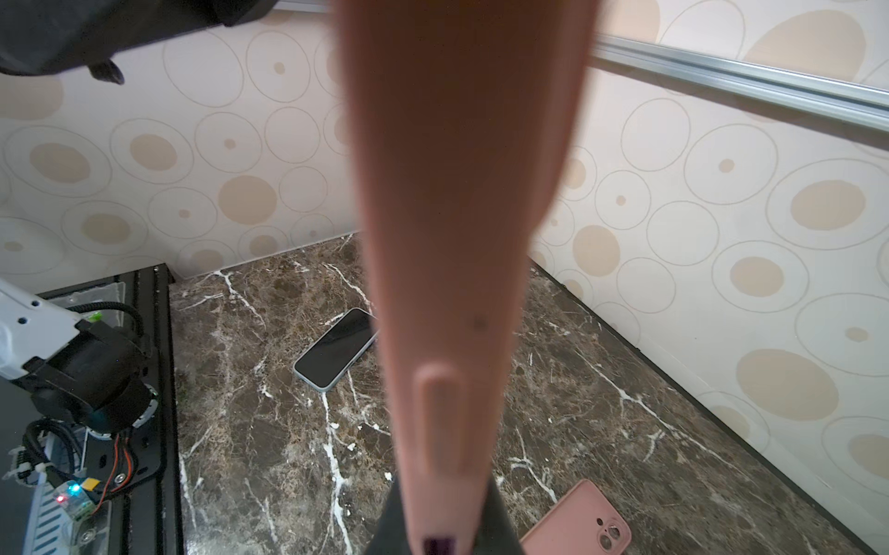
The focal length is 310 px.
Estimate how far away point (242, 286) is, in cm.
61.0
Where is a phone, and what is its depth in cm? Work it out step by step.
Location: (325, 361)
Opposite edges: (322, 334), (353, 363)
Size in pixels = sqrt((353 - 322)^2 + (363 - 334)^2) = 42 px
Actual size ≈ 7.5 cm
Depth = focal length * actual size / size in pixels = 310 * 7.5 / 42 = 55.4 cm
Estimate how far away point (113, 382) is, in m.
0.35
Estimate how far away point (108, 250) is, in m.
0.56
